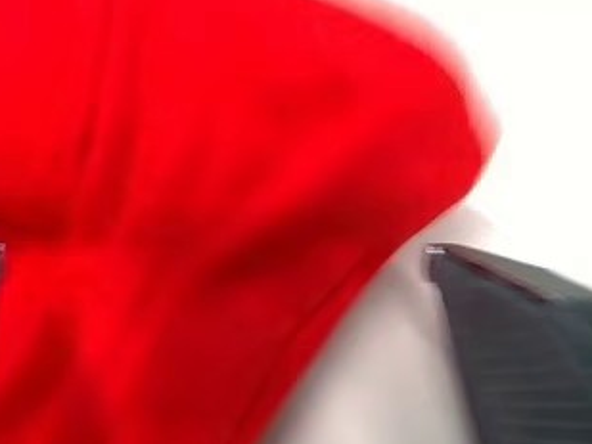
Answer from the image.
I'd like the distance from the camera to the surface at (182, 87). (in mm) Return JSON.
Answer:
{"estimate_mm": 117}
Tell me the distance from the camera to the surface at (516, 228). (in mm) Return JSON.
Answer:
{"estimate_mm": 115}
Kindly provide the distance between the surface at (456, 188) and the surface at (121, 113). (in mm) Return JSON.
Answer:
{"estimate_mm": 52}
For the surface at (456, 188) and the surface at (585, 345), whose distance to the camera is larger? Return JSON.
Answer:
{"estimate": "surface at (456, 188)"}
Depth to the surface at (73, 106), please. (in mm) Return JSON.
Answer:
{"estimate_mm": 117}
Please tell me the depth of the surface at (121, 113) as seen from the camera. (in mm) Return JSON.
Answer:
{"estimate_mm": 116}
